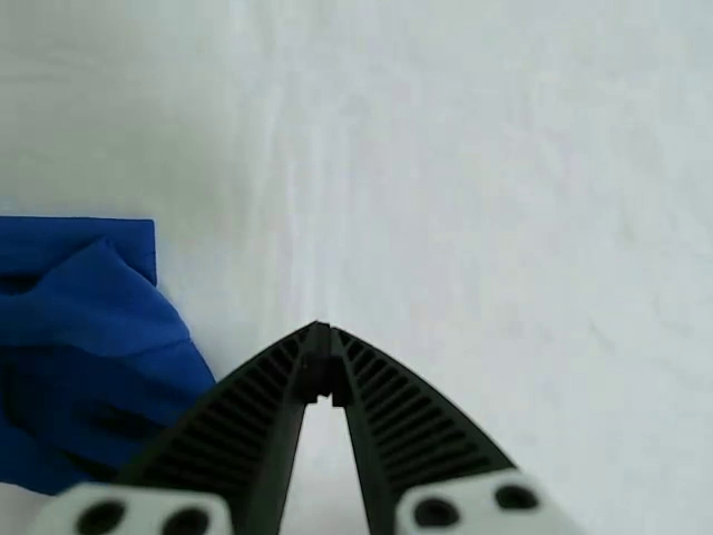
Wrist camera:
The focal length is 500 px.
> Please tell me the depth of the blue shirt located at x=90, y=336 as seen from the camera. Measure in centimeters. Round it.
17 centimeters.
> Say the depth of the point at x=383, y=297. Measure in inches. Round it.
7 inches.
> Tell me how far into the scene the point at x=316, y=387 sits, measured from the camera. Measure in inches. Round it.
5 inches.
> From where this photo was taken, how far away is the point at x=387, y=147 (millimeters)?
171 millimeters.
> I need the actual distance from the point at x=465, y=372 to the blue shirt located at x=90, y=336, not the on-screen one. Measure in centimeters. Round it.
13 centimeters.
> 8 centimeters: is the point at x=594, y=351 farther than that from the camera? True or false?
True.
